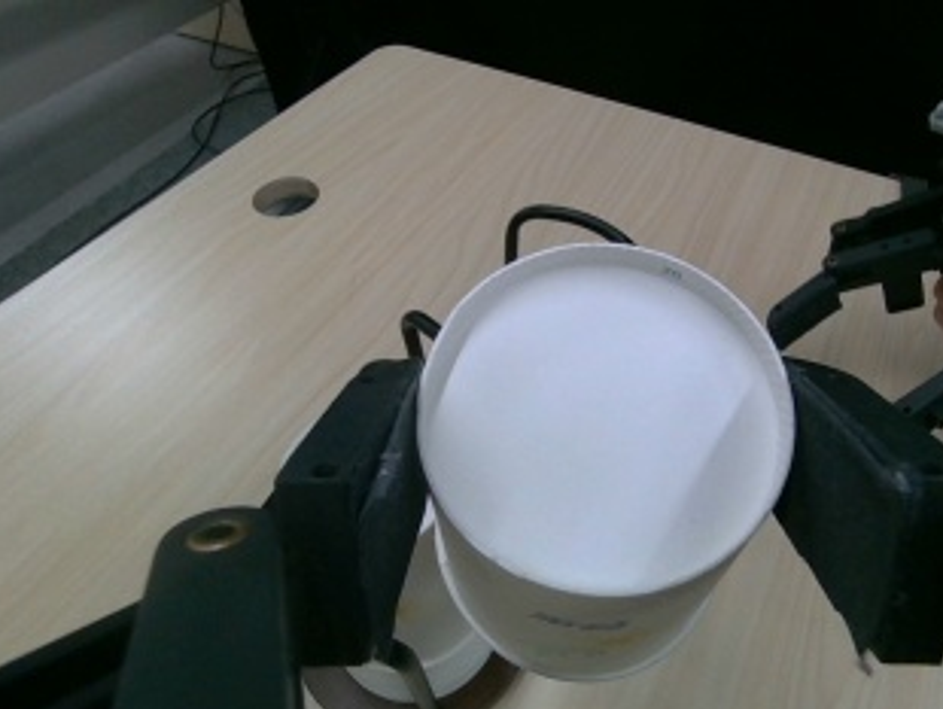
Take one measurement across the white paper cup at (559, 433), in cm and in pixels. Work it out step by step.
True span ≈ 4.8 cm
Edge pixels: (432, 348), (735, 552)
Span in the image = √((735 − 432)² + (552 − 348)²) = 365 px
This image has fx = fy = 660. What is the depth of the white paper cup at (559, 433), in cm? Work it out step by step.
Distance from the camera = focal length × true span ÷ span in the image = 660 × 4.8 ÷ 365 = 8.7 cm
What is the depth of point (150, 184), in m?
1.639
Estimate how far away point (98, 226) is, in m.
1.540
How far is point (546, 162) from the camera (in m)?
0.530
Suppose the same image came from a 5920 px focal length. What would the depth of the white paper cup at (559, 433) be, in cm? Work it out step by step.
Distance from the camera = focal length × true span ÷ span in the image = 5920 × 4.8 ÷ 365 = 77.9 cm
